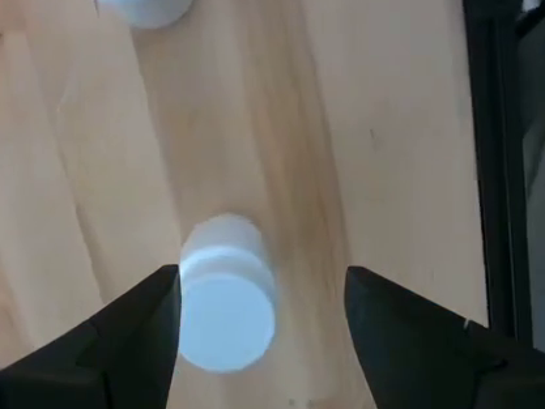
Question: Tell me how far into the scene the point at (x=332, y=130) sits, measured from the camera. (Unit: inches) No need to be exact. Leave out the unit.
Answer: 9

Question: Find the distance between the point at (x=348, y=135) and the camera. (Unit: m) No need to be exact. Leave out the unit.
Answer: 0.23

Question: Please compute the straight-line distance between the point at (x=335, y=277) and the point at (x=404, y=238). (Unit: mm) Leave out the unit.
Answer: 44

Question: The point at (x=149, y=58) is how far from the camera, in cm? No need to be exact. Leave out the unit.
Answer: 20

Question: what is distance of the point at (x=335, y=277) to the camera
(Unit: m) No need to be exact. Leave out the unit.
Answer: 0.24

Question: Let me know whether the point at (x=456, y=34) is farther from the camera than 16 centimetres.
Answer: Yes.

